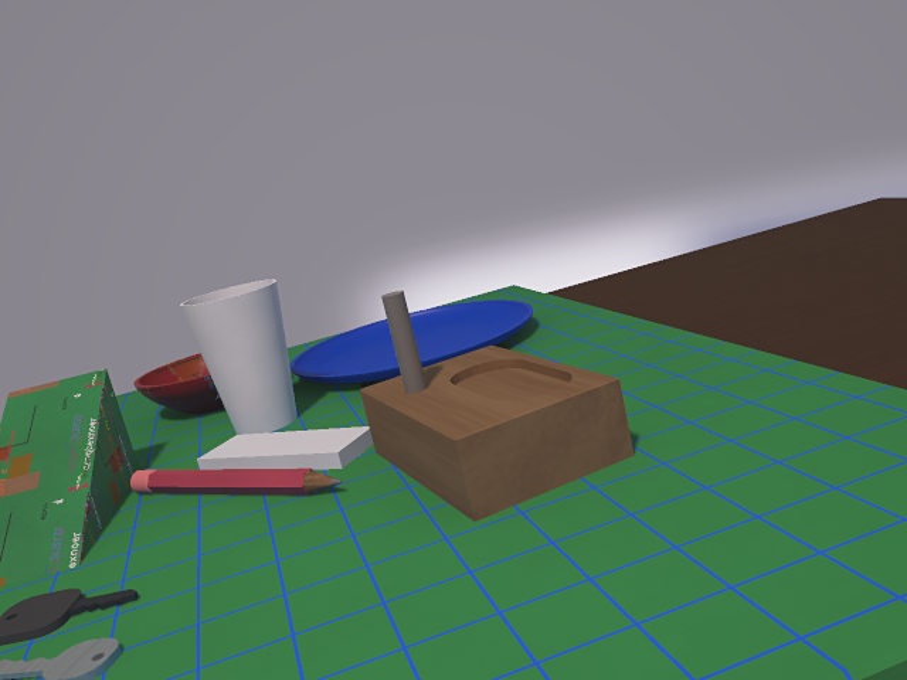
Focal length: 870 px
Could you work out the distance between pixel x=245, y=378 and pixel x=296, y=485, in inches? 4.5
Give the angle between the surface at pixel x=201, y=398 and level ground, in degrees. 44
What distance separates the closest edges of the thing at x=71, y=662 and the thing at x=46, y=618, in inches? 0.6
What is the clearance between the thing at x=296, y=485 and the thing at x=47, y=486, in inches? 0.3
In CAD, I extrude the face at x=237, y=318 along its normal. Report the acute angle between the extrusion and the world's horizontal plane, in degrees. 6
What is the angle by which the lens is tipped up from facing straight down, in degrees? 78
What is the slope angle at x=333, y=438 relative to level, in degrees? 0
